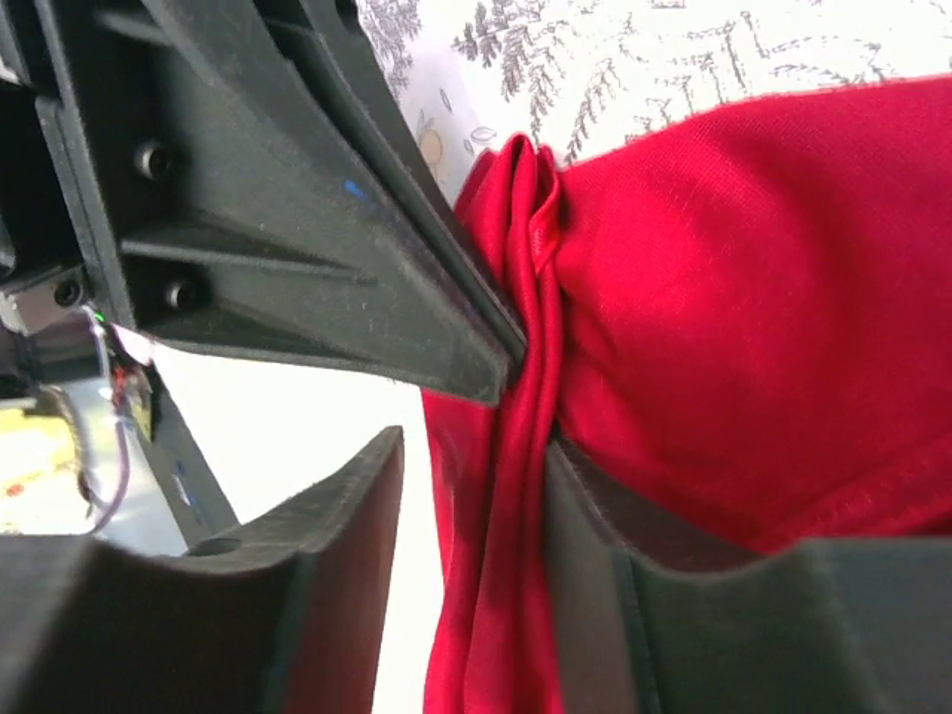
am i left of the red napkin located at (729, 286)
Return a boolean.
True
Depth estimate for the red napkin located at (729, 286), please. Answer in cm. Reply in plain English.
Roughly 10.1 cm.
